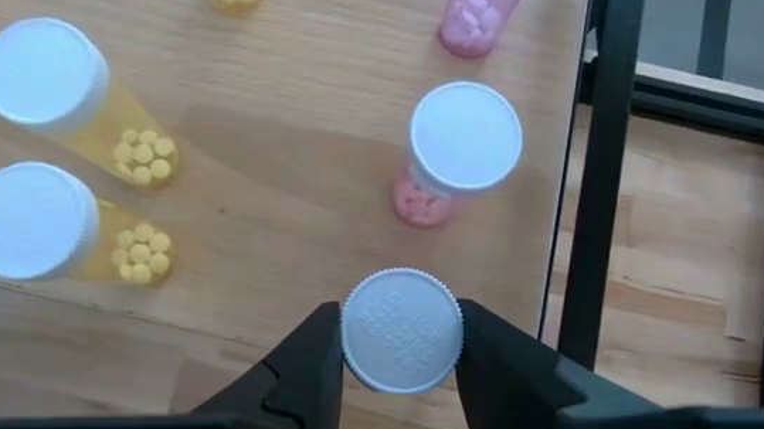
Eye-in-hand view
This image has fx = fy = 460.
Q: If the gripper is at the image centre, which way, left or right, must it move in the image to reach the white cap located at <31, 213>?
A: left
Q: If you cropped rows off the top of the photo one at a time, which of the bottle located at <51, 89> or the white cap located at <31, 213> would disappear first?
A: the bottle
